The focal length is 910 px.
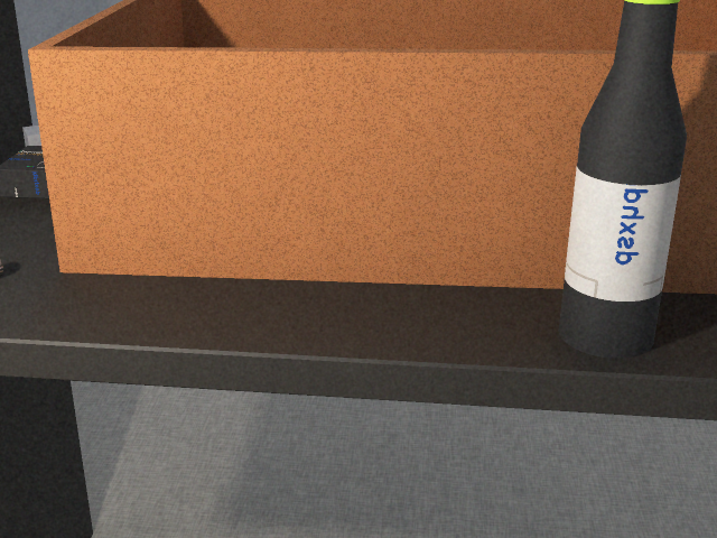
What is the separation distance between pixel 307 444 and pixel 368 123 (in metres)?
1.449

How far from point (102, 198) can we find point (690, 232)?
421mm

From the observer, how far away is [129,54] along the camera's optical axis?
61.7cm

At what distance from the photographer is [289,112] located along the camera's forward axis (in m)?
0.628

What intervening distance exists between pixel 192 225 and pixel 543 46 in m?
0.491

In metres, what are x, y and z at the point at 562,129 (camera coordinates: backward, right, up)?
(-0.621, 0.138, 0.094)

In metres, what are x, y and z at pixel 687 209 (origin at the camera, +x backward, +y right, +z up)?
(-0.640, 0.226, 0.041)

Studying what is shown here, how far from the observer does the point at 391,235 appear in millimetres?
662

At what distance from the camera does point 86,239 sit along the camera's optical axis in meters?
0.678

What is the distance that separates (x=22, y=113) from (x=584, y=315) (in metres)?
1.038

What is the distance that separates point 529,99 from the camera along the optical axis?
2.015ft

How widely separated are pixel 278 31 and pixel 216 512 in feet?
3.603

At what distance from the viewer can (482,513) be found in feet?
5.875

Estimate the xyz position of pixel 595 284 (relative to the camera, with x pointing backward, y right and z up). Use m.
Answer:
(-0.566, 0.145, -0.009)

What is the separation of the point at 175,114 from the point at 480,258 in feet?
0.789

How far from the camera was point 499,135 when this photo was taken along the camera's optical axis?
626 millimetres

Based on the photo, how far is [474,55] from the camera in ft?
1.982

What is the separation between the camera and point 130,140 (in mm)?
643
